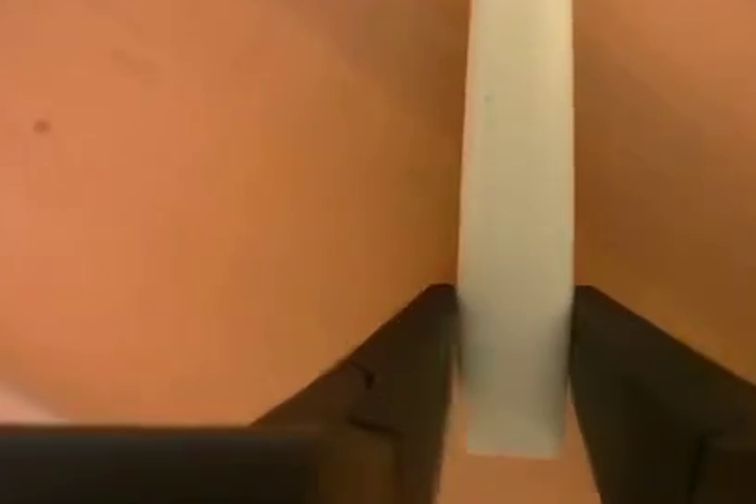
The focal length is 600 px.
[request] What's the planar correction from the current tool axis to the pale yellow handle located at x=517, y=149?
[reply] 0.2 cm left / 3.2 cm up
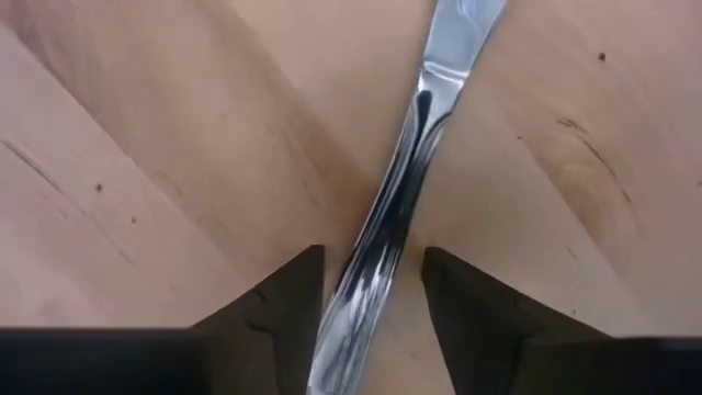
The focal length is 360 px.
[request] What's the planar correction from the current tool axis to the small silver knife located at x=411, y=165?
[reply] 0.8 cm right / 2.9 cm up
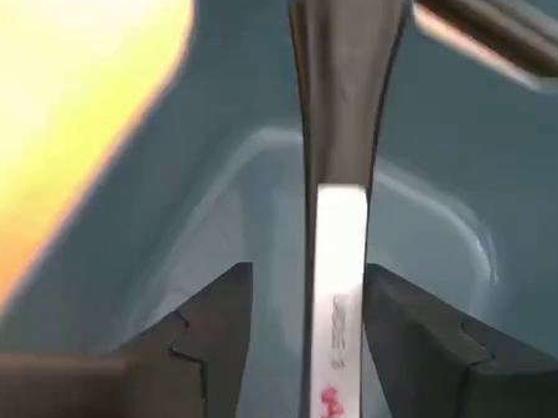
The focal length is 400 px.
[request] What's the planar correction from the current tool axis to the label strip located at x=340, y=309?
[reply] 0.5 cm right / 0.0 cm down
